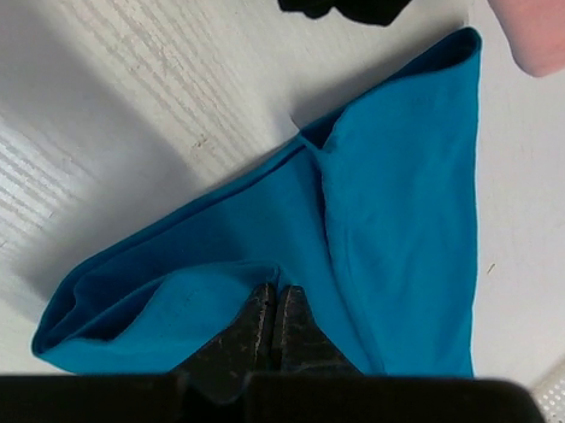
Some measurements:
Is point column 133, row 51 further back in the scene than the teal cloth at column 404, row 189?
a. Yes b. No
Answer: b
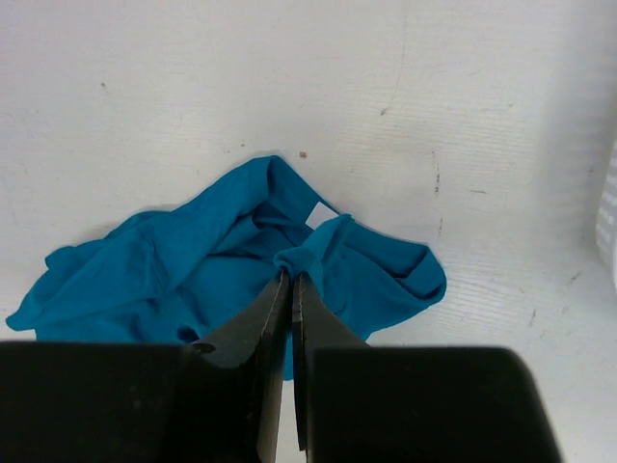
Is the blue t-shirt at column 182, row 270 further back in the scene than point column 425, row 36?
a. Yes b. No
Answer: a
